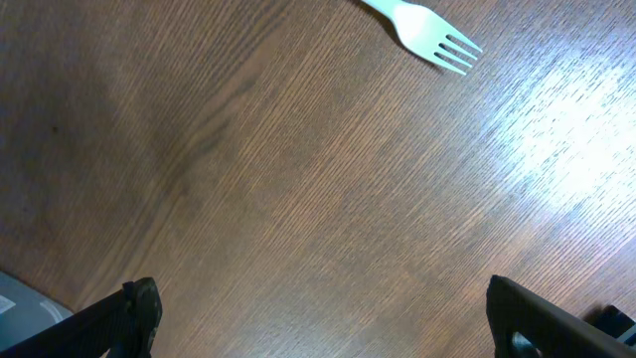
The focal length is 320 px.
- the white plastic fork sideways distance from gripper: right 7 centimetres
- gripper approach distance the white plastic fork: 15 centimetres
- Up/down (gripper camera) from the gripper's centerline to the white plastic fork: up
